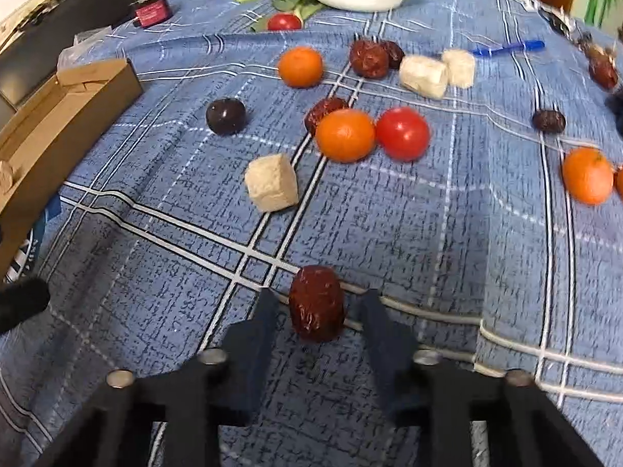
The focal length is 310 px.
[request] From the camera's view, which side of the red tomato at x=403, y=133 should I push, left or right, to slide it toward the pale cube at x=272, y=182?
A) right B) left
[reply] A
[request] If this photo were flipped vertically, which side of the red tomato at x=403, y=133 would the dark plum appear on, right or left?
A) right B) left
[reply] B
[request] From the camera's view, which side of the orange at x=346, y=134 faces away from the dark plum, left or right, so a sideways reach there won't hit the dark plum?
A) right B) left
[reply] A
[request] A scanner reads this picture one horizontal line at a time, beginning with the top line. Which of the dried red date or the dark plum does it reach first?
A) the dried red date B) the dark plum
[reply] B
